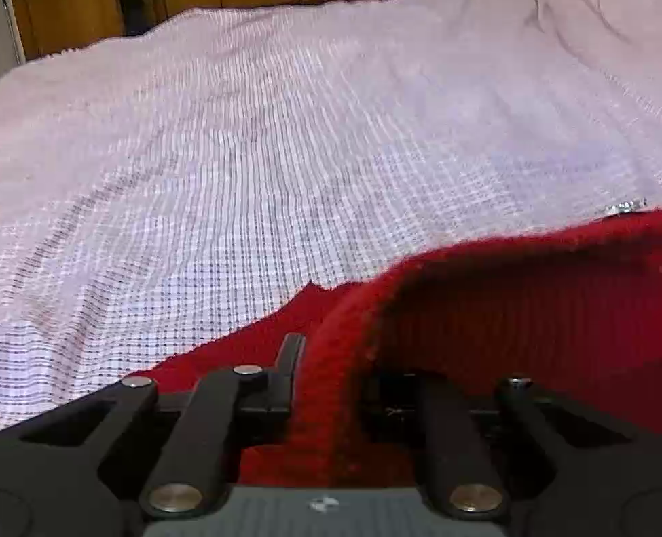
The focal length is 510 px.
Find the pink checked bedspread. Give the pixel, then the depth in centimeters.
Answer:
(261, 156), 55.3 centimeters

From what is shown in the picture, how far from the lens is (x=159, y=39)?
111.3cm

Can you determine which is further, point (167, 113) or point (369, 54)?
point (369, 54)

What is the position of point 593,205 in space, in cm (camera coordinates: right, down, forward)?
(24.0, -5.4, 41.9)

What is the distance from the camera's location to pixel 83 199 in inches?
19.75

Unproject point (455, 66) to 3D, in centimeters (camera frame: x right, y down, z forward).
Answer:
(19.1, -30.5, 71.5)

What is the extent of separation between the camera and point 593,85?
23.87 inches

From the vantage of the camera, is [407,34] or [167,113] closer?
[167,113]

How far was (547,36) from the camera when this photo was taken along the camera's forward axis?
2.800 ft

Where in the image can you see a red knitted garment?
(600, 319)

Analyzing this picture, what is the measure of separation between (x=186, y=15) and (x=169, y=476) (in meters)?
1.380

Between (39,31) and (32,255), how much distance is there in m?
3.039

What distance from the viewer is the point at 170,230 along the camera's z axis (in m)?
0.454

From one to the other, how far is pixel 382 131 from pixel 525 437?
20.60 inches

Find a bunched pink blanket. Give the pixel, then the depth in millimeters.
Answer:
[600, 1], 923 millimeters

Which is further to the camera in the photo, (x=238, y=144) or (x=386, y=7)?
(x=386, y=7)

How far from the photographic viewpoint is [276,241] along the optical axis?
427mm

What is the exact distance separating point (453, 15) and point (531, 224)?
0.847 metres

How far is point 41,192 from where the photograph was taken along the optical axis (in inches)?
21.05

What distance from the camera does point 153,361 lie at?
1.072 ft
